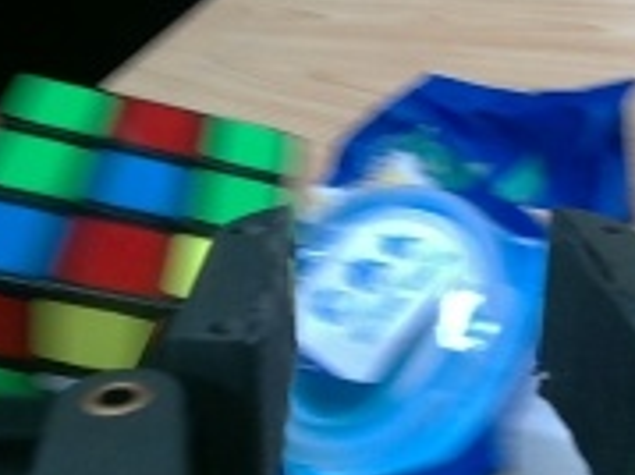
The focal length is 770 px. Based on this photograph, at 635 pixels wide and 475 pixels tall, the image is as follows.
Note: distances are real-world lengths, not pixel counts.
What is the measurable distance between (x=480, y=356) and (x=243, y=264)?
0.142 metres

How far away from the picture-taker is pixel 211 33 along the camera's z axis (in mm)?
504

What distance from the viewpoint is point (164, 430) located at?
0.067 metres

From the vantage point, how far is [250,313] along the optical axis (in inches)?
3.19

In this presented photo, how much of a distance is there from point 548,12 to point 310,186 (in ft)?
0.478

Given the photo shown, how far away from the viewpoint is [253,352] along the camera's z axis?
0.077 m

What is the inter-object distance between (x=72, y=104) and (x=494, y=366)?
0.437 feet

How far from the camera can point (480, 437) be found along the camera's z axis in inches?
8.10

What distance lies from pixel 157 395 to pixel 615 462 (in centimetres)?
4.7

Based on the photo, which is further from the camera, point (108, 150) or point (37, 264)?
point (108, 150)

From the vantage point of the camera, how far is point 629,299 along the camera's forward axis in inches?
3.01

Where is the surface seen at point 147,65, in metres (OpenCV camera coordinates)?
(-0.111, -0.113, 0.509)

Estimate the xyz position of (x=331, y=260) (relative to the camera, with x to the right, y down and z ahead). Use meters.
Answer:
(0.005, 0.007, 0.248)

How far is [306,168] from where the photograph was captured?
1.158 ft

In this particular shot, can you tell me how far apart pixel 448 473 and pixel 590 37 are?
0.224 meters

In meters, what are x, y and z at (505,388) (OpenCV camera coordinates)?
(0.053, 0.042, 0.214)

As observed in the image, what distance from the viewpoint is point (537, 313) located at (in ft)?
0.746

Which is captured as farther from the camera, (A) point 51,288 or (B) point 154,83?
(B) point 154,83

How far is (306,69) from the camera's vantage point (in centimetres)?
42.0

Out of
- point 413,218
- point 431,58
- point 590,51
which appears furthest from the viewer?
point 431,58

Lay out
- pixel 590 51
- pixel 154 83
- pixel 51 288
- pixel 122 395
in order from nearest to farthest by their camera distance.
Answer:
1. pixel 122 395
2. pixel 51 288
3. pixel 590 51
4. pixel 154 83

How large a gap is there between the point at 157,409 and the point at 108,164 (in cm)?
12.0

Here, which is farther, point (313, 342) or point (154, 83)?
point (154, 83)
